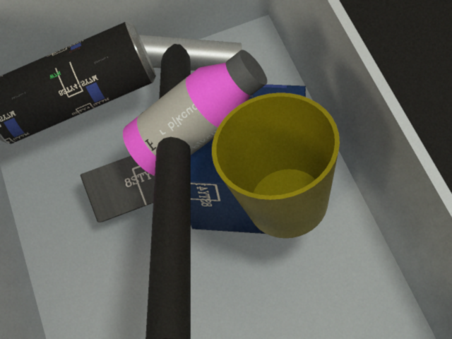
<question>please estimate depth for the hammer near 174,191
Use cm.</question>
<answer>52.6 cm</answer>
<question>How far is the bottle near 193,107 located from point 426,235, in cm?</question>
<answer>18.2 cm</answer>
<question>Distance of point 100,204 relative to the cup near 279,161, in cm?</question>
<answer>16.0 cm</answer>
<question>distance point 229,97 and the hammer near 174,191
Use cm.</question>
<answer>8.1 cm</answer>
<question>Can you measure point 42,317 to point 378,313, in cm?</question>
<answer>27.1 cm</answer>
<question>Depth order question: does point 139,174 come after the bottle near 193,107 going away from the camera? Reply YES or NO.</question>
<answer>YES</answer>
<question>Distance of the cup near 279,161 from the lens, in cm?</question>
<answer>58.6 cm</answer>
<question>between point 378,313 and point 280,30 which is further from camera</question>
<answer>point 280,30</answer>
